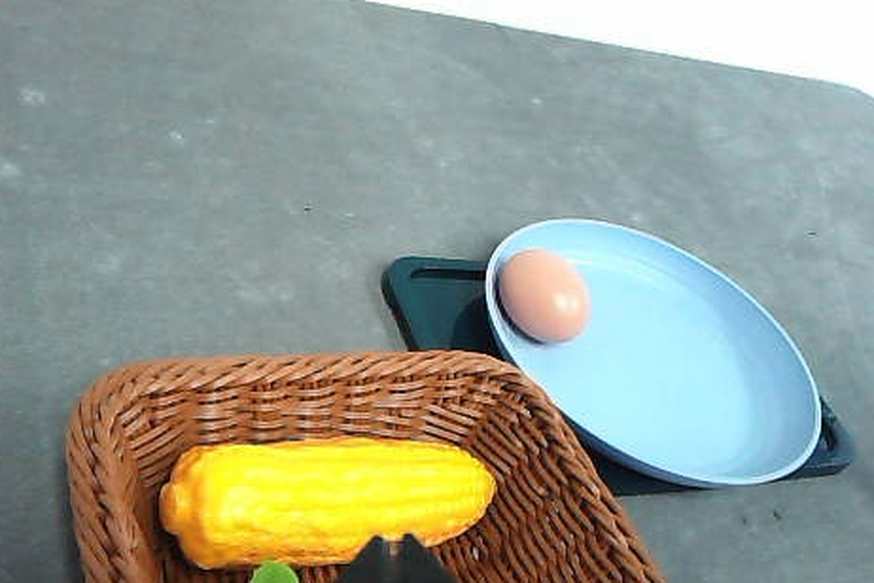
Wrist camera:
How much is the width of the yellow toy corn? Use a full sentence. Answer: The yellow toy corn is approximately 4.4 centimetres in width.
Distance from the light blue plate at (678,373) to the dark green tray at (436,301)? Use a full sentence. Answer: A string stretched from the dark green tray at (436,301) to the light blue plate at (678,373) would measure 15.6 centimetres.
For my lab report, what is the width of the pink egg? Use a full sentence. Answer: Width-wise, the pink egg comes in at 4.5 centimetres.
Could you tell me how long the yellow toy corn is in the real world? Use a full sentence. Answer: Physically, the yellow toy corn is about 13.1 centimetres in length.
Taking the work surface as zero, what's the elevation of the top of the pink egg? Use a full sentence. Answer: The top of the pink egg is 4.7 centimetres above the work surface.
